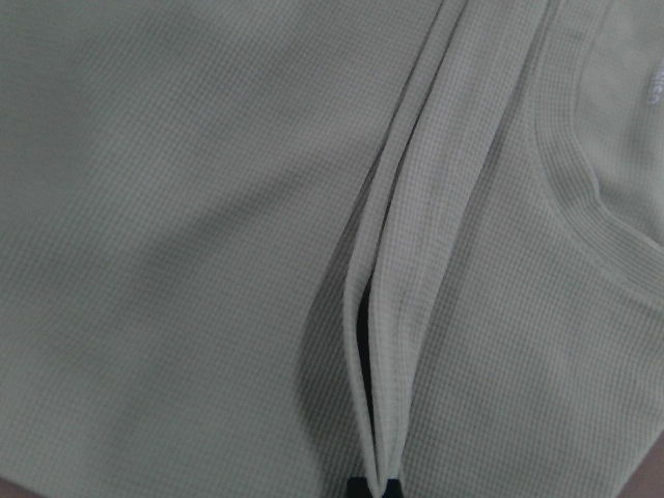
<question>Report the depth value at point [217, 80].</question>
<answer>18.4 centimetres</answer>
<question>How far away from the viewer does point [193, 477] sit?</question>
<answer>16.0 centimetres</answer>
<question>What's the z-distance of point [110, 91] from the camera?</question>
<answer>17.6 centimetres</answer>
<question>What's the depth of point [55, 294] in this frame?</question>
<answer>16.4 centimetres</answer>
